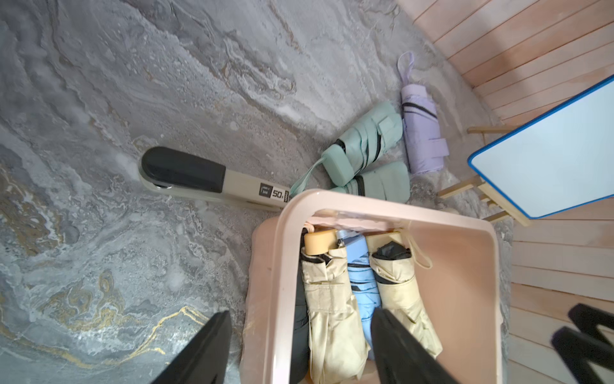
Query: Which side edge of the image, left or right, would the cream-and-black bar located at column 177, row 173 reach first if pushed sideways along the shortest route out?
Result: left
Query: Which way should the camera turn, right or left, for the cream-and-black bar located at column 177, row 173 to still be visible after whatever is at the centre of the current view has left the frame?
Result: left
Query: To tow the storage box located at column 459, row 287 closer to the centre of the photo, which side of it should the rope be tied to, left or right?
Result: left
